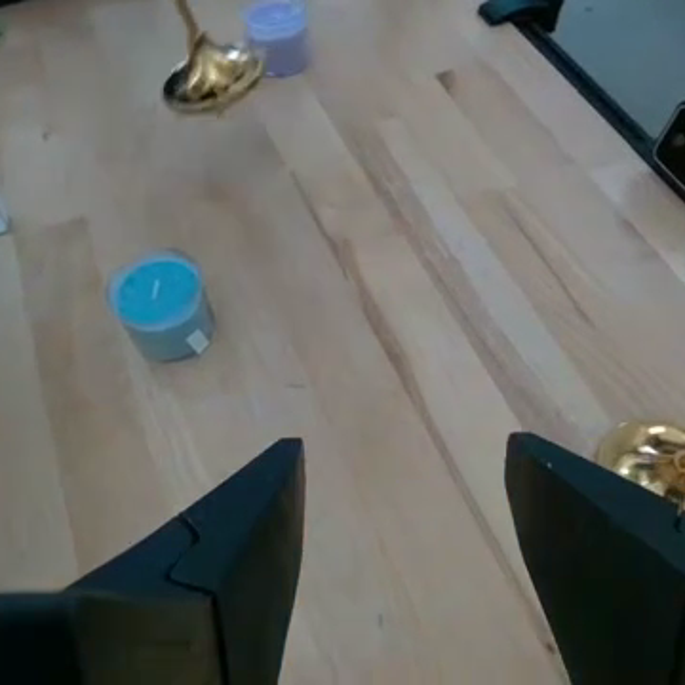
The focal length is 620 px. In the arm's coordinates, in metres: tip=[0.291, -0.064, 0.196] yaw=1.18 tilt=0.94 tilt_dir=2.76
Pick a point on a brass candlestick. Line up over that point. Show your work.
Brass candlestick: at (649, 453)
Going straight down, the gripper lands at: (377, 642)
Error right in the picture ~ 0.141 m
Error up in the picture ~ 0.084 m
Picture right, in the arm's axes = (cos(yaw), sin(yaw)) = (cos(1.18), sin(1.18)) = (0.381, 0.925)
Picture up, in the arm's axes = (-sin(yaw), cos(yaw)) = (-0.925, 0.381)
Move = error right * picture right + error up * picture up = 0.141 * (0.381, 0.925) + 0.084 * (-0.925, 0.381) = (-0.024, 0.162) m
Target = tip + move = (0.291, -0.064) + (-0.024, 0.162) = (0.267, 0.098) m
Length of the move = sqrt((-0.024)**2 + 0.162**2) = 0.164 m
Lined up before the move (within 0.02 m)? 0.164 >= 0.02, so no
